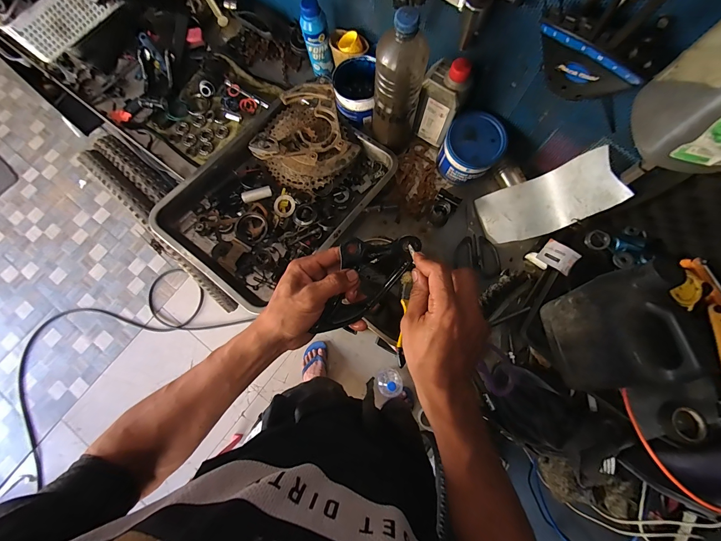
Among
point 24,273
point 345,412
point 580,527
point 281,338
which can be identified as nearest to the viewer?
point 281,338

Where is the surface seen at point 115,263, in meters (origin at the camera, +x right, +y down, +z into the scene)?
(-1.172, -0.034, 1.508)

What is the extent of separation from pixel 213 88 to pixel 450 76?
0.51 metres

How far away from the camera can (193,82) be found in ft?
2.26

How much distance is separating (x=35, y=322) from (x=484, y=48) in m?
2.00

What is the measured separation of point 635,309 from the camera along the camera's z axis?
35.6cm

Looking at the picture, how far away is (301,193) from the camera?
0.62 metres

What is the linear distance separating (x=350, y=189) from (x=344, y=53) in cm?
25.4

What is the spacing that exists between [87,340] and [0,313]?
45.0 cm

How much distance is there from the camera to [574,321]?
0.44m

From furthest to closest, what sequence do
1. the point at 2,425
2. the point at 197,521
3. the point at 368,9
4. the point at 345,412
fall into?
1. the point at 2,425
2. the point at 368,9
3. the point at 345,412
4. the point at 197,521

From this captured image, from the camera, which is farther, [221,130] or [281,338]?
[221,130]

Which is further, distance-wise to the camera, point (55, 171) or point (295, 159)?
point (55, 171)

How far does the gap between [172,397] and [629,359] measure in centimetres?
50.9

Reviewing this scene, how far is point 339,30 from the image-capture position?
0.62 meters

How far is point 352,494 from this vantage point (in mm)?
316

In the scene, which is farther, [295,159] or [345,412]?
[295,159]

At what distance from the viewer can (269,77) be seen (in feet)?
2.31

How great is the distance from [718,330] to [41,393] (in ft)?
7.05

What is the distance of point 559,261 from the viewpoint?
1.832 feet

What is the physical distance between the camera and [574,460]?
0.48 metres

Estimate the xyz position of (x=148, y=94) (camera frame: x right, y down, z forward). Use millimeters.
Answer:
(-457, -379, 681)

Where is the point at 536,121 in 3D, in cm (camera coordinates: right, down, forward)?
(29.4, -25.0, 54.1)
